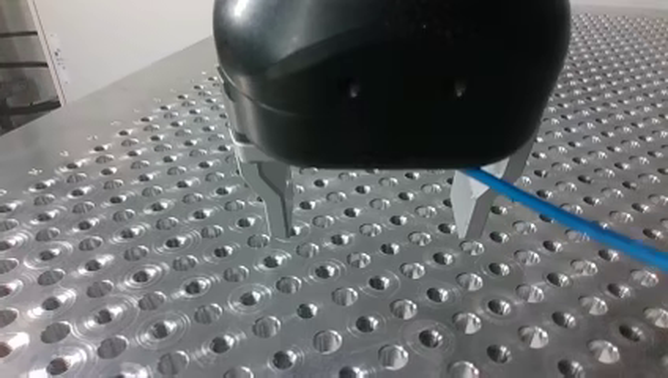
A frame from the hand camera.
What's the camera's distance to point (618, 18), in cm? 54.4 cm
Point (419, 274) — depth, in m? 0.173 m
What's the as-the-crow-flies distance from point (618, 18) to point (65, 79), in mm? 1528 mm
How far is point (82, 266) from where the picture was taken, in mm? 172 mm
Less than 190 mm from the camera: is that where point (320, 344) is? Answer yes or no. yes
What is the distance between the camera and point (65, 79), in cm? 150.5 cm
